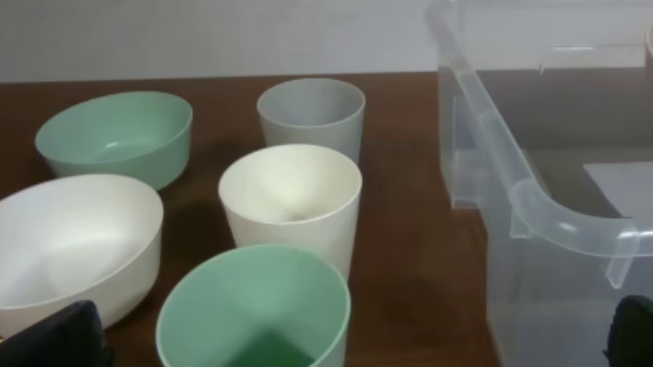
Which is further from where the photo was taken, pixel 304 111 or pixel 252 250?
pixel 304 111

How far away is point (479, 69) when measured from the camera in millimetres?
405

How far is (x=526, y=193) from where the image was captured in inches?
7.19

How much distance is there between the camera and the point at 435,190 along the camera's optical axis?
0.424 meters

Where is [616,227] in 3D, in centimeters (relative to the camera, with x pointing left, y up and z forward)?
(-9.5, -1.5, 16.8)

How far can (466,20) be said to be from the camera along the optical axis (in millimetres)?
382

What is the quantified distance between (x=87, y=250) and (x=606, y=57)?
1.343 ft

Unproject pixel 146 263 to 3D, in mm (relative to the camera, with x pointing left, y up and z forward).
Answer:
(104, -46, 320)

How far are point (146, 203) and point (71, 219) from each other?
5.8 centimetres

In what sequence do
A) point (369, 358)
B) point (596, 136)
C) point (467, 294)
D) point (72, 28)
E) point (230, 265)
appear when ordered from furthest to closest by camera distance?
1. point (72, 28)
2. point (596, 136)
3. point (467, 294)
4. point (369, 358)
5. point (230, 265)

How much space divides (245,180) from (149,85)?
13.98 inches

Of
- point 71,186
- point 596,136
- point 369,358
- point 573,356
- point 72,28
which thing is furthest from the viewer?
point 72,28

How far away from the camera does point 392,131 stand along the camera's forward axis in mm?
505

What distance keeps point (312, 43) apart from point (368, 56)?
0.215 feet

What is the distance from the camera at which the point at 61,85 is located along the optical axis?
2.073ft

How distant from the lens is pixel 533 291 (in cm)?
20.6

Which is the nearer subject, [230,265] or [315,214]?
[230,265]

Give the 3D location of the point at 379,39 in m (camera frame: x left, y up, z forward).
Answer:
(-0.061, 0.164, 0.594)

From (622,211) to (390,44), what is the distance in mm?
319

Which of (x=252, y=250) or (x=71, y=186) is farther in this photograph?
(x=71, y=186)

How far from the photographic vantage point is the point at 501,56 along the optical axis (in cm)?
39.8

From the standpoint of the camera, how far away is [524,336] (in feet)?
0.740

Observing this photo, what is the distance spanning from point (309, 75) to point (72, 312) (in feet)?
1.809
